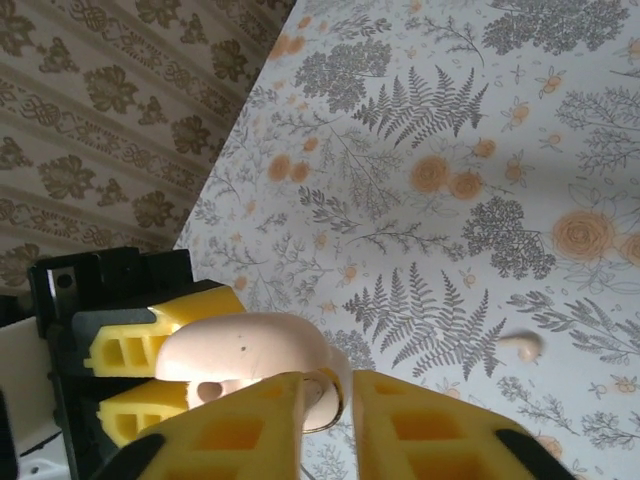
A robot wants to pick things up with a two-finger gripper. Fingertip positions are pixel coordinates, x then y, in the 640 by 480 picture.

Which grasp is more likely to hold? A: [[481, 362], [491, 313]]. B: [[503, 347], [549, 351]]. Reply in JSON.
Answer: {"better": "B", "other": "misses"}

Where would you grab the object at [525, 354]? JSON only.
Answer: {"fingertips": [[520, 375], [532, 324]]}

